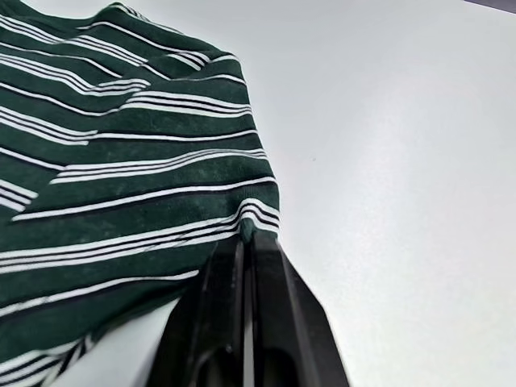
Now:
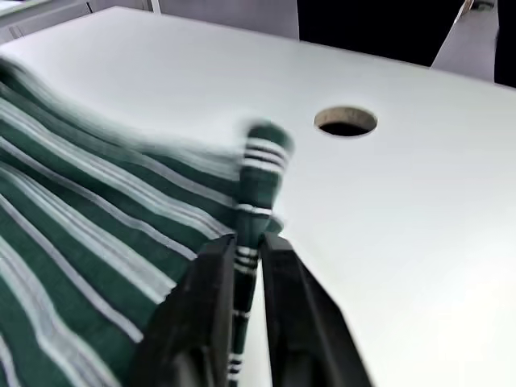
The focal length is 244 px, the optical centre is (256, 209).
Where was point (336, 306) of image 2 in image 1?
on the gripper
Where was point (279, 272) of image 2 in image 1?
on the gripper
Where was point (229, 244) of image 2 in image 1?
on the gripper
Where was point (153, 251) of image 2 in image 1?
moved
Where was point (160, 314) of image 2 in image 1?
on the gripper
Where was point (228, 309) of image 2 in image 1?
on the gripper
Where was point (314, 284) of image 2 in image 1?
on the gripper
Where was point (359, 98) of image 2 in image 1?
out of view
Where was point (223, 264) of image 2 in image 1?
on the gripper
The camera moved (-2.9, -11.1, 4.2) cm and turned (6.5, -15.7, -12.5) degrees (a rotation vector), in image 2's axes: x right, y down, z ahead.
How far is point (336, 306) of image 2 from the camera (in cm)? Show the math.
Match in image 1: it moves with the camera, so can't triangulate
Depth ≈ 6.4 cm
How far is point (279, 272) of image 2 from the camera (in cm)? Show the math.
Match in image 1: it moves with the camera, so can't triangulate
Depth ≈ 7.1 cm
